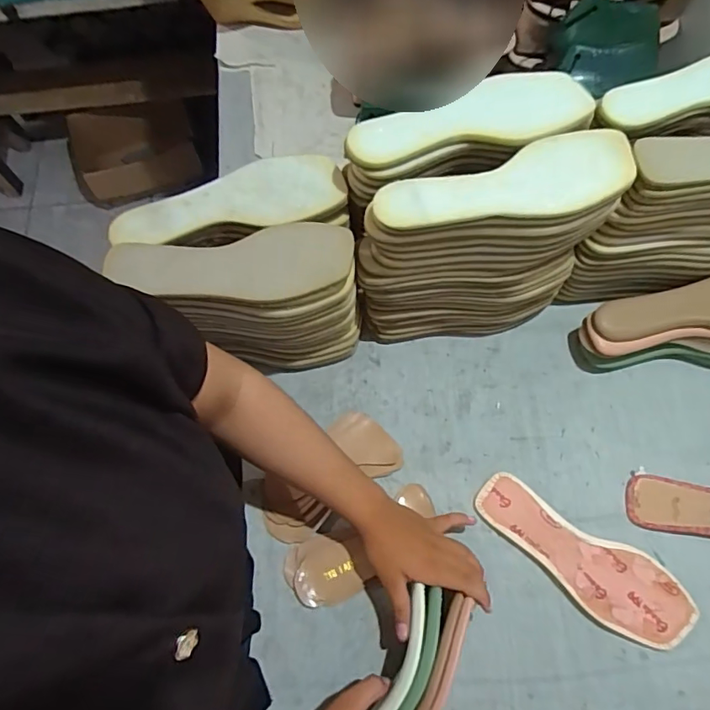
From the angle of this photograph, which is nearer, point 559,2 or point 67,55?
point 559,2

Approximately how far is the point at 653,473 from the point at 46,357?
633 millimetres

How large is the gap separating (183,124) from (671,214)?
149.2 cm

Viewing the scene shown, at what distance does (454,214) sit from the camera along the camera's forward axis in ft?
1.524

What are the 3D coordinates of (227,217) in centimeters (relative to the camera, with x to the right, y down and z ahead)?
(-13.2, -14.2, 52.7)

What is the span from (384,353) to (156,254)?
0.307 m

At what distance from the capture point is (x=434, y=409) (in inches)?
25.26

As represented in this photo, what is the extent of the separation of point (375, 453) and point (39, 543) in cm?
42.1

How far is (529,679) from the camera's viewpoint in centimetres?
52.5

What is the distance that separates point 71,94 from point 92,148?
6.23 inches

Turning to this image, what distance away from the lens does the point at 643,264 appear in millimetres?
613

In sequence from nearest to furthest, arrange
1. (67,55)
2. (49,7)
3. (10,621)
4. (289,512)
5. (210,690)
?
(10,621)
(210,690)
(289,512)
(49,7)
(67,55)

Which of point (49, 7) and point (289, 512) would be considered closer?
point (289, 512)

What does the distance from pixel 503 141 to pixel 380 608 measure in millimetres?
497

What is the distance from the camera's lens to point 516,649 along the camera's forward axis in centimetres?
53.5

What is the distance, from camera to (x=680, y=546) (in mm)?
573

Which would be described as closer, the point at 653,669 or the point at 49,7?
the point at 653,669

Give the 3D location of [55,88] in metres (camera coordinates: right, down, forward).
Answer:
(-0.925, -0.821, 1.569)

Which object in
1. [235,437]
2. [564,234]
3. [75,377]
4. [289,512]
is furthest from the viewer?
[289,512]

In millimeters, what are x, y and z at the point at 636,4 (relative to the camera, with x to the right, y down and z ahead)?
(369, -460, 677)

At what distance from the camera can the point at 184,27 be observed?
5.041 ft

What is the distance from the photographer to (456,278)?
21.86 inches

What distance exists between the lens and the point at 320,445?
0.482 meters
